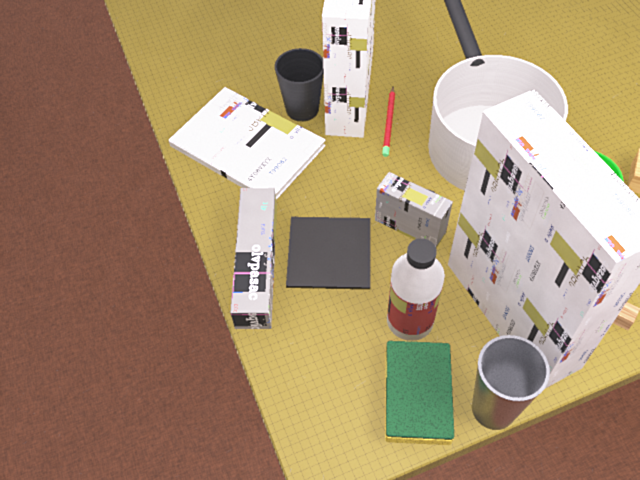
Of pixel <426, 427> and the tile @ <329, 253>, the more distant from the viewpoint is the tile @ <329, 253>.
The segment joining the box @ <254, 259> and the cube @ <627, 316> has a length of forty-four centimetres.
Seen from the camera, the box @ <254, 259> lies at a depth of eighty-eight centimetres.
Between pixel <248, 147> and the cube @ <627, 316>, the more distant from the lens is pixel <248, 147>.
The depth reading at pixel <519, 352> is seventy-five centimetres.
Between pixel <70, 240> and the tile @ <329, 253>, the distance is one hundred ten centimetres.
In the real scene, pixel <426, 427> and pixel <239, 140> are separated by forty-eight centimetres, point to point.
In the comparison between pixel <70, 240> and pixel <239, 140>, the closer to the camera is pixel <239, 140>.
